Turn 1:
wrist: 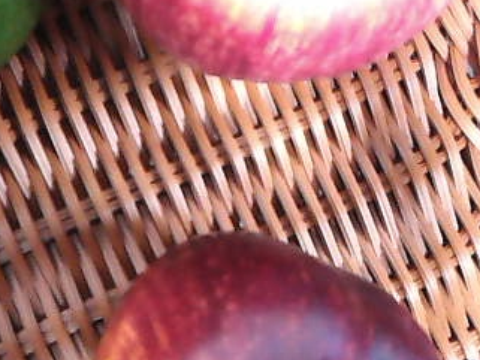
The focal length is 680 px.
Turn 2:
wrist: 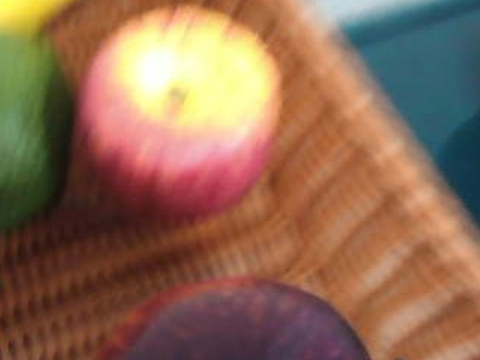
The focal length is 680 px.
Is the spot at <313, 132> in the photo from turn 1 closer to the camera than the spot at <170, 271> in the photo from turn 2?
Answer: yep
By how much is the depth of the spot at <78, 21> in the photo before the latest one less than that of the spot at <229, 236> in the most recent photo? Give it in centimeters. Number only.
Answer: 11.5
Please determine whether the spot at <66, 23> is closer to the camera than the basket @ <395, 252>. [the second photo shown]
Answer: nope
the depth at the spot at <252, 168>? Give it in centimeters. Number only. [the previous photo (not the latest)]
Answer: 16.1
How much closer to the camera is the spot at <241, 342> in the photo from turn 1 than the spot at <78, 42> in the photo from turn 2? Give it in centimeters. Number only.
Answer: 20.1
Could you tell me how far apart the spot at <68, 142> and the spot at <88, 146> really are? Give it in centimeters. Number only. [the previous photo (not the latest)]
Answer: 0.5
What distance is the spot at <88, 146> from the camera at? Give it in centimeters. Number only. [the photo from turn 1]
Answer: 15.4
